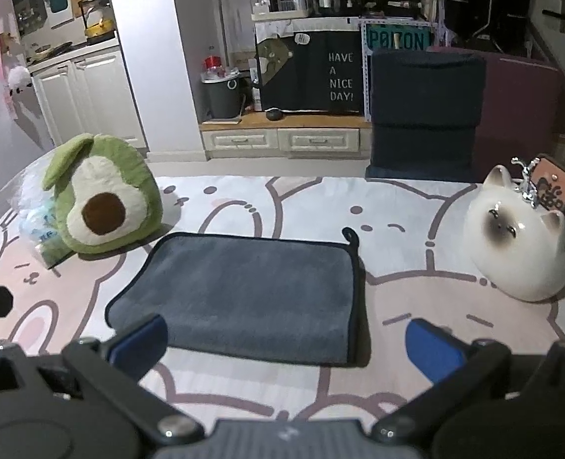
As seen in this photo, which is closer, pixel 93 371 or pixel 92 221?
pixel 93 371

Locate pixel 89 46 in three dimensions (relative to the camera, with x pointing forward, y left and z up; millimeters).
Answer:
(1980, 1277, 1205)

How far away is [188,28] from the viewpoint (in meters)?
1.92

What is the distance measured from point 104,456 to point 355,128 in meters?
2.13

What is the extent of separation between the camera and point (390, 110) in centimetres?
109.9

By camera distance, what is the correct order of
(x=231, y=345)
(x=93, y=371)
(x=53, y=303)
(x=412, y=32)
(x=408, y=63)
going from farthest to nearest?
(x=412, y=32), (x=408, y=63), (x=53, y=303), (x=231, y=345), (x=93, y=371)

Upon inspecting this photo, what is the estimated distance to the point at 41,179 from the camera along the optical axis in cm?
51.0

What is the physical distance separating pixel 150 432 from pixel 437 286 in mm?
426

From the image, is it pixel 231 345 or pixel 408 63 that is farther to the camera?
pixel 408 63

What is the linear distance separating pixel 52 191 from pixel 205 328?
14.47 inches

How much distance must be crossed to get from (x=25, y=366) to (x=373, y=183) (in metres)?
0.59

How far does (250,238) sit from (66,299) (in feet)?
0.95

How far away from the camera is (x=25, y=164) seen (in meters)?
1.03

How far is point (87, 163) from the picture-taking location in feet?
1.63

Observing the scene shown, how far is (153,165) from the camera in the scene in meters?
2.42

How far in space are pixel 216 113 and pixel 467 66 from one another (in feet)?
5.30

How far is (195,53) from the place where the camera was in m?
2.04

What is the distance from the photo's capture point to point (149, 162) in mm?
2468

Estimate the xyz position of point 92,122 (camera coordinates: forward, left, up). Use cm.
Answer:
(237.4, 139.5, 78.3)

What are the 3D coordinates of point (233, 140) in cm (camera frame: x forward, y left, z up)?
(224.6, 30.8, 55.2)

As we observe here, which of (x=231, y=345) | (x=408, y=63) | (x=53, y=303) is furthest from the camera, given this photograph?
(x=408, y=63)

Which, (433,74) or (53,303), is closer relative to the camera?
(53,303)

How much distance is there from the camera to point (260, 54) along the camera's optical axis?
1969 millimetres
